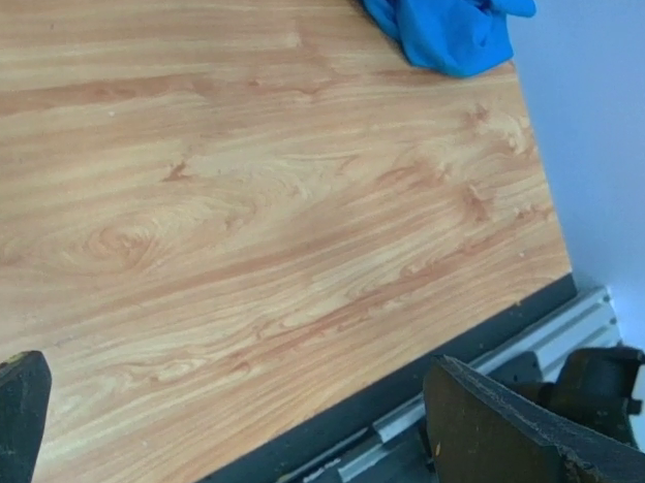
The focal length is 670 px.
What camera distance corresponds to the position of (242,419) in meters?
0.466

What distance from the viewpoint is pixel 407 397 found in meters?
0.597

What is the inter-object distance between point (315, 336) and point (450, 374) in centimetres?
40.0

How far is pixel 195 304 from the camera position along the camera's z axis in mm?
457

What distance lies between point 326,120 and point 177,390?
27.1 centimetres

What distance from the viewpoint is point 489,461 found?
0.113m

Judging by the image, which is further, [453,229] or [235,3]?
[453,229]

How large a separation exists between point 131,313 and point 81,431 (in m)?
0.081

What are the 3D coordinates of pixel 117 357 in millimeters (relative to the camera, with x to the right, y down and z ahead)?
(-130, 73, 408)

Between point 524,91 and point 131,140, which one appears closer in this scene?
point 131,140

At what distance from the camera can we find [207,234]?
476mm

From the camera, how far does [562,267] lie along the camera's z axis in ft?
2.708

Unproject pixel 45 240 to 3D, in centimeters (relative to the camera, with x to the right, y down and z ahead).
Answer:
(-16.8, -0.1, 39.0)

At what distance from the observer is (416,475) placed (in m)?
0.574

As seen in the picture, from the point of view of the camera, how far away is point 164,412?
0.424 metres

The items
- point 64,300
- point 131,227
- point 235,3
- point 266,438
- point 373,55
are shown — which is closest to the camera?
point 64,300

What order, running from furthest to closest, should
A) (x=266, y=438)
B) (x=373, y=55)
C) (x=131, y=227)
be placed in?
(x=373, y=55), (x=266, y=438), (x=131, y=227)

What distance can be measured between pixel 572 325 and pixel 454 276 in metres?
0.220

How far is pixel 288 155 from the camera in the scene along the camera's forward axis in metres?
0.548

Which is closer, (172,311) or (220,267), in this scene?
(172,311)

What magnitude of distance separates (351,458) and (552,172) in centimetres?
50.9

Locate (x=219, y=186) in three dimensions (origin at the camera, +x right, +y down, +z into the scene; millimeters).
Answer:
(-77, -40, 492)

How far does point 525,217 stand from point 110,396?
21.23 inches
